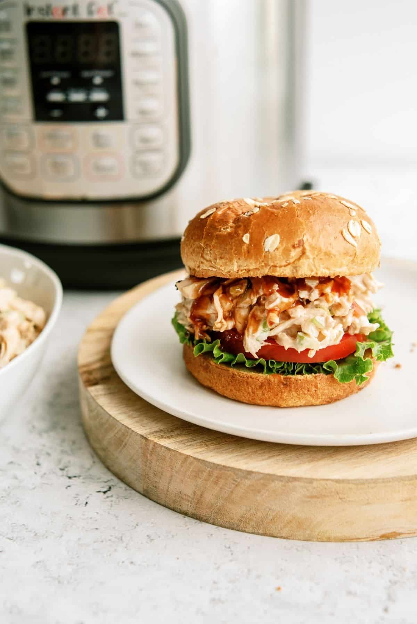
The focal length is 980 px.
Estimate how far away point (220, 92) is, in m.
0.662
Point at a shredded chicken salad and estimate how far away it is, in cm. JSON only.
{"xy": [279, 309], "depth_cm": 50.4}
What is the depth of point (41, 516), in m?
0.473
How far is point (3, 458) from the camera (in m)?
0.519
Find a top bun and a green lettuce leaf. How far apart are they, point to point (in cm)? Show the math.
Top bun: at (282, 237), depth: about 49.3 cm
Green lettuce leaf: at (329, 367), depth: about 50.8 cm
Difference in the image plane: about 7.1 cm
Depth difference = 50.8 - 49.3 = 1.5 cm
Straight-line distance = sqrt(difference in the image plane^2 + depth difference^2) = sqrt(7.1^2 + 1.5^2) = 7.3 cm
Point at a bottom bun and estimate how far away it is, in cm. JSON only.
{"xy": [269, 384], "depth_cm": 50.5}
